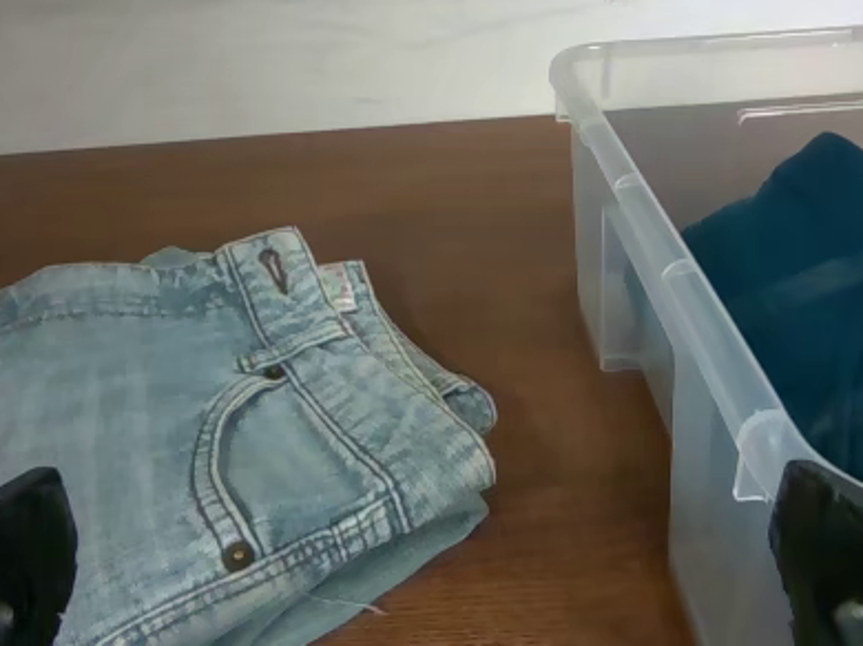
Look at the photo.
**Question:** To make the centring error on the container @ (689,111) worse, should the camera be rotated left or right?
**Answer:** left

**Question:** When the container @ (689,111) is dragged toward the photo's centre, which side of it trails, left or right?
**Answer:** right

